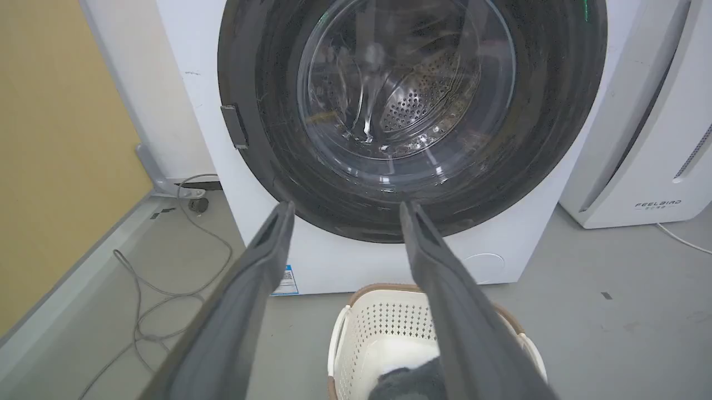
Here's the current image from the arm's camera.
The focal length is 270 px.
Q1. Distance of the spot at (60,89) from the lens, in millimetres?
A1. Around 671 mm.

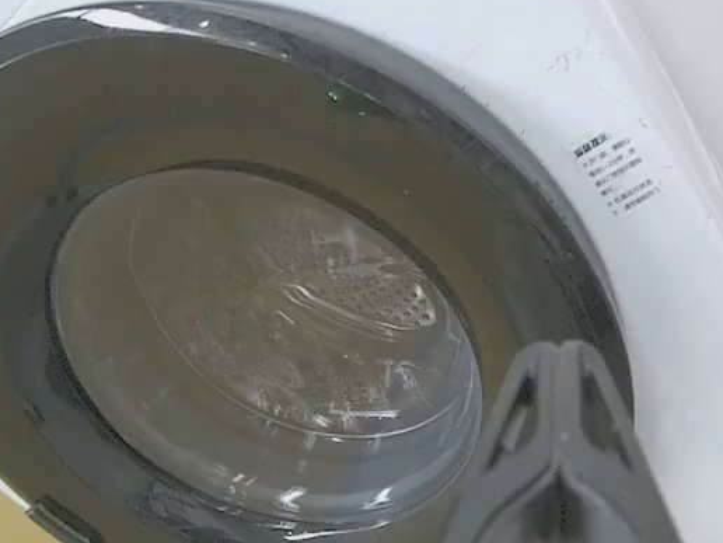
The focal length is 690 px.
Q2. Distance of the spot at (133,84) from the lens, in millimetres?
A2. Around 389 mm.

